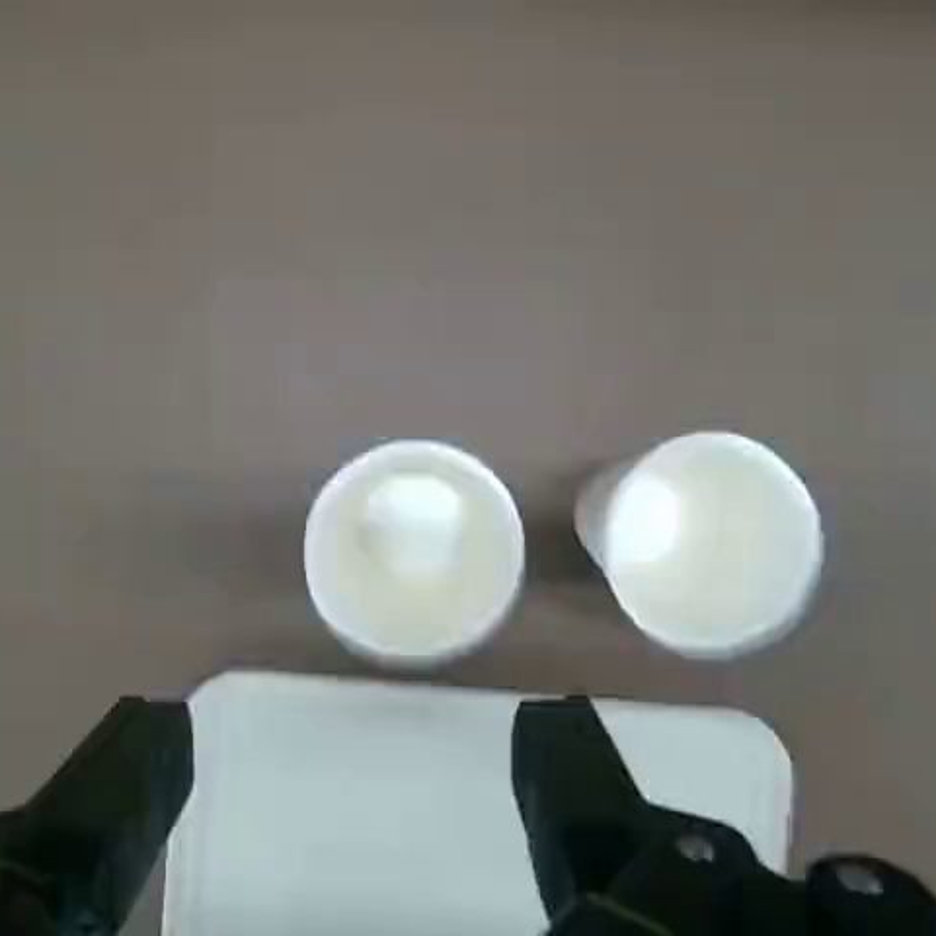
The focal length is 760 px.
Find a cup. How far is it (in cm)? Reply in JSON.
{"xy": [701, 531], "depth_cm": 35.1}
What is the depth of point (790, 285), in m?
0.380
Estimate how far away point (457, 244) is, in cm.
37.8
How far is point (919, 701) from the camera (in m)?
0.382
